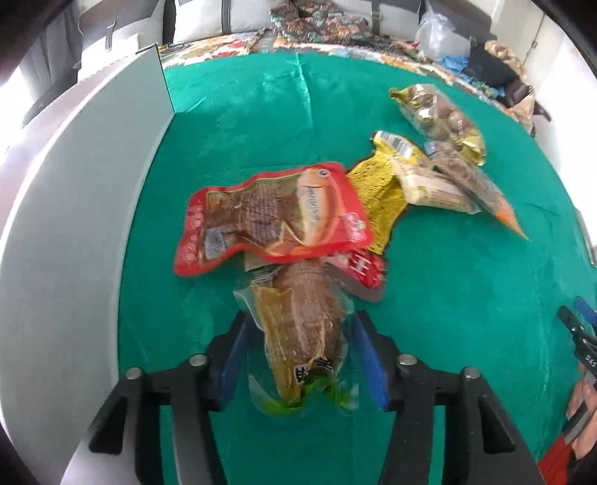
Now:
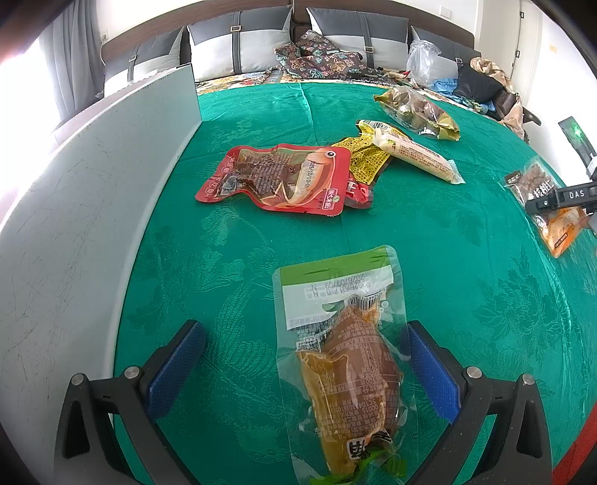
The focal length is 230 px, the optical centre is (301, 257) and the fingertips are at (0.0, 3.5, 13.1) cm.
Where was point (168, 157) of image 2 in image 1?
[131, 182]
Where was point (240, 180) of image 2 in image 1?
[227, 232]
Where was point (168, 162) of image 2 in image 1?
[131, 193]
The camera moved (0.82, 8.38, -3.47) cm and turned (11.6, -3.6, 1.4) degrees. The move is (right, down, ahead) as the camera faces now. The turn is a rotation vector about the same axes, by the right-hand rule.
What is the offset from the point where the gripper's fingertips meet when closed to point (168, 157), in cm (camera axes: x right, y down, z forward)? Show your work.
Same point in image 1: (131, 182)
Lens distortion: too large to triangulate
Estimated depth ≈ 20.4 cm
Right of the camera ≈ -14.6 cm
Down from the camera ≈ -11.0 cm
Offset = (right, down, depth) − fingertips = (-14.6, -11.0, 20.4) − (0.0, 3.5, 13.1) = (-14.6, -14.5, 7.3) cm
Between the fingers? no
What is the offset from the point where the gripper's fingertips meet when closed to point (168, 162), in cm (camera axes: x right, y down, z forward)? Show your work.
Same point in image 1: (131, 193)
Lens distortion: too large to triangulate
Estimated depth ≈ 20.3 cm
Right of the camera ≈ -14.4 cm
Down from the camera ≈ -10.3 cm
Offset = (right, down, depth) − fingertips = (-14.4, -10.3, 20.3) − (0.0, 3.5, 13.1) = (-14.4, -13.8, 7.2) cm
Between the fingers? no
